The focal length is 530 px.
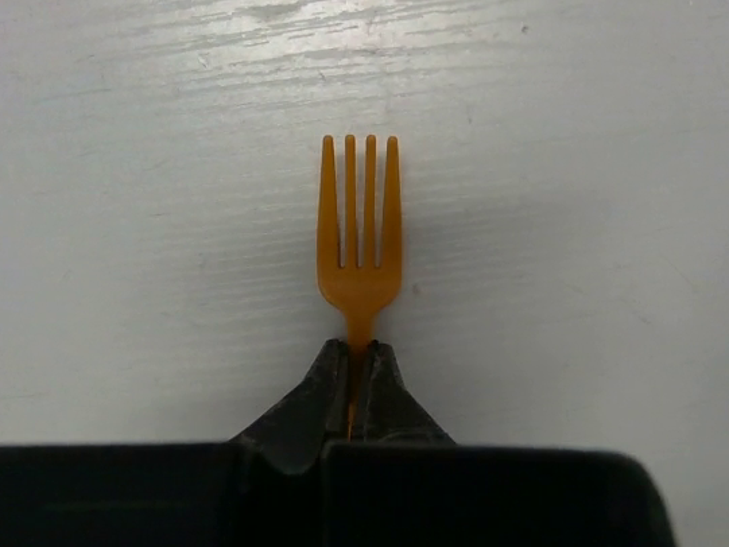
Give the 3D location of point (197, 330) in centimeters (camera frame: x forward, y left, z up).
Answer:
(14.6, 4.6, -1.6)

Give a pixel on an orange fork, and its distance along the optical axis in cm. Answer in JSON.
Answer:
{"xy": [360, 286], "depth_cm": 13.9}

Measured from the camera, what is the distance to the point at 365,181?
136mm

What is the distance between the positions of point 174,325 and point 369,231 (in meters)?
0.060

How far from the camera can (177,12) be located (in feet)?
0.422

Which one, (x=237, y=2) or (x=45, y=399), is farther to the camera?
(x=45, y=399)

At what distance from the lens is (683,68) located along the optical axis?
134 millimetres

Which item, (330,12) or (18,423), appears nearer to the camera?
(330,12)

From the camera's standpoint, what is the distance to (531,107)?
135mm

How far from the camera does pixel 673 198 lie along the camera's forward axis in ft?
0.465

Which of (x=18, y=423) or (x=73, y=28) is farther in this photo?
(x=18, y=423)

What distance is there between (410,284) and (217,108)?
6.7cm

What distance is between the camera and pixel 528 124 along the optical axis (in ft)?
0.447

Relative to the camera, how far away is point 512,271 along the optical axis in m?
0.145

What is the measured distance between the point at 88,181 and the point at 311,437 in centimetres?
9.6

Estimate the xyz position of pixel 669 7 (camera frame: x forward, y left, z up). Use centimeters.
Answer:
(13.1, -7.6, 6.6)

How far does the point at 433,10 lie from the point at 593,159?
5.6 centimetres

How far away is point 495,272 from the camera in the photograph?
0.145m
